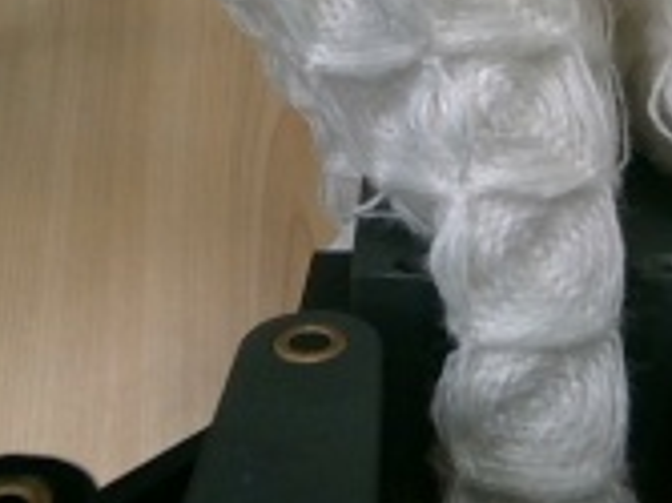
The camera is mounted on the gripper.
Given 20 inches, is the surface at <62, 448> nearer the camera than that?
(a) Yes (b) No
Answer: (a) Yes
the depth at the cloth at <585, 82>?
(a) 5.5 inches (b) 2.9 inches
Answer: (b) 2.9 inches
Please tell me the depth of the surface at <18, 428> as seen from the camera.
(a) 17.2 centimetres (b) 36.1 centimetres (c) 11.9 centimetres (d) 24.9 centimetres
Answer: (d) 24.9 centimetres
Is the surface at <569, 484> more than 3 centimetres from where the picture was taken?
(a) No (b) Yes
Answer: (b) Yes
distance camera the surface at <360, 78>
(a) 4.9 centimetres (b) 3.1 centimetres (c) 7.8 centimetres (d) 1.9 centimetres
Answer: (c) 7.8 centimetres
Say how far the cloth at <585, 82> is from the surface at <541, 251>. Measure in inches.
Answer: 0.6 inches
